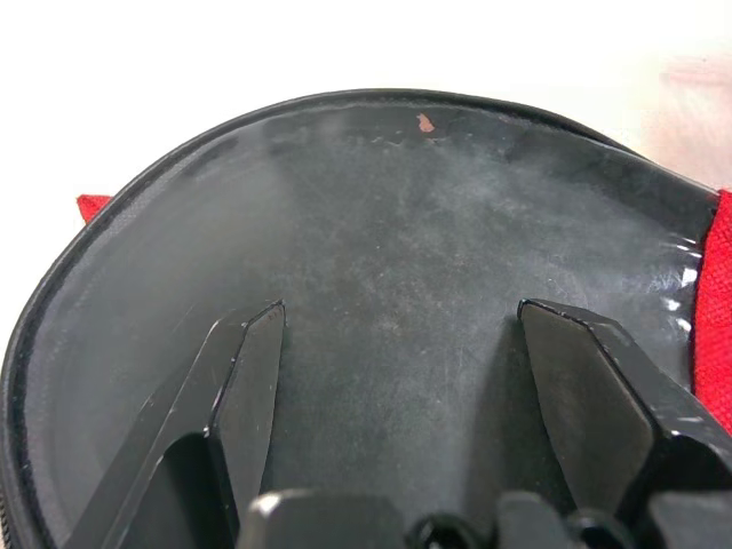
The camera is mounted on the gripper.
Question: How far away does the surface at (407, 112) sit from the point where this was shot? Roughly is fine. Reply in plain English.
Answer: 15 cm from the camera.

Question: quick check: the surface at (110, 312) or the surface at (668, 138) closer to cam? Reply in plain English.
Answer: The surface at (110, 312) is the nearer one.

Question: Quick one: depth of the surface at (356, 142)? Roughly is fine. Reply in plain English.
Answer: The surface at (356, 142) sits about 14 cm away.

Question: What's farther from the viewpoint: the surface at (368, 438) or the surface at (610, 381)? Reply in plain English.
Answer: The surface at (368, 438) is further away.

Question: Quick check: how far is the surface at (356, 142) from the surface at (610, 381)? Roughly is fine. Reply in plain English.
Answer: It's about 10 cm.

Question: Checking: how far is the surface at (273, 223) from my camera right now? Roughly is fine. Reply in plain English.
Answer: Looks like 13 cm.

